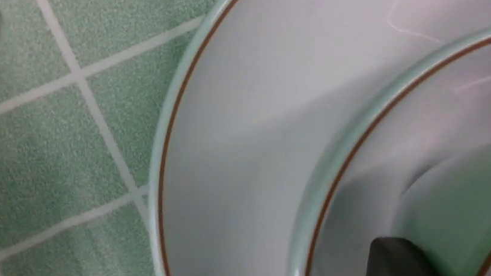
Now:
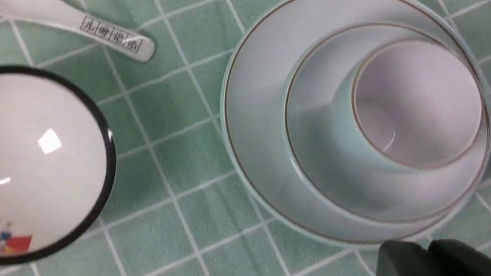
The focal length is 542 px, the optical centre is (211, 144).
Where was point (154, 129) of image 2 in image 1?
[1, 224]
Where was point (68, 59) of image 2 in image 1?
out of view
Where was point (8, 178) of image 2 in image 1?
out of view
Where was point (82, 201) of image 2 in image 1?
out of view
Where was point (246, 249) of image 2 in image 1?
out of view
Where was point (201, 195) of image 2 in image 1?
out of view
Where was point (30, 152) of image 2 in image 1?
out of view
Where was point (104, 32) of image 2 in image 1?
out of view
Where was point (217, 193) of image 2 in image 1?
out of view
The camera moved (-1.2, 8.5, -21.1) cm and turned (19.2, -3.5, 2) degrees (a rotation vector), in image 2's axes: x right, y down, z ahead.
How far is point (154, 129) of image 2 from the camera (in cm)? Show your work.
In image 1: (1, 224)
Lens distortion: small
With the camera's turn undone = (1, 224) rotated by (-19.2, 3.5, -2) degrees = (23, 431)
Disparity in y = 431 - 129 = 302 px
Pixels from centre = 431 - 144 = 287 px
Depth = (focal length * move down - pixels from centre * move ahead) / disparity = (542 * 8.5 - 287 * (-21.1)) / 302 = (4607 - (-6055.7)) / 302 = 10662.7 / 302 = 35.3 cm
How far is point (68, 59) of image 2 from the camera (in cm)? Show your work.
In image 1: out of view, so can't triangulate
Depth by eye: about 35.7 cm
